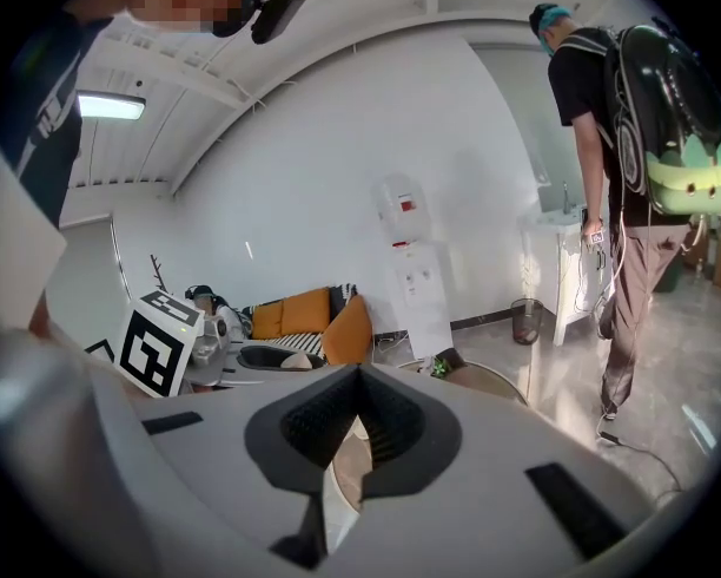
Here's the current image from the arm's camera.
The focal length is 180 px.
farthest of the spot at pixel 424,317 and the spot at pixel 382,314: The spot at pixel 382,314
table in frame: Yes
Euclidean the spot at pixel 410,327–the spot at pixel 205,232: 2.346 meters
